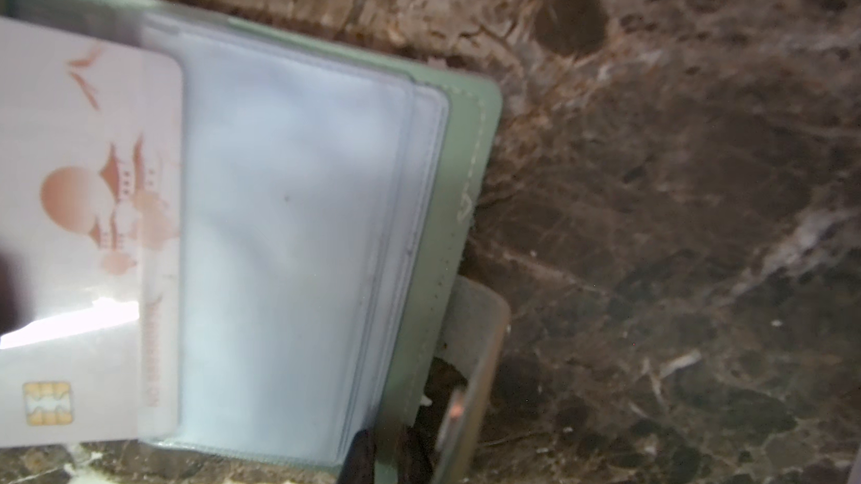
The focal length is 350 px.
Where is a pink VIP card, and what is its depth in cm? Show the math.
Position in the image: (35, 118)
Edges: (35, 26), (35, 444)
Span in the image = 444 − 26 = 418 px
Physical span ≈ 8.8 cm
Distance = focal length × physical span ÷ span in the image = 350 × 8.8 ÷ 418 = 7.4 cm
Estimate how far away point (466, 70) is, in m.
0.08
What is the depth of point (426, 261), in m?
0.08
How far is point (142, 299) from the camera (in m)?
0.08
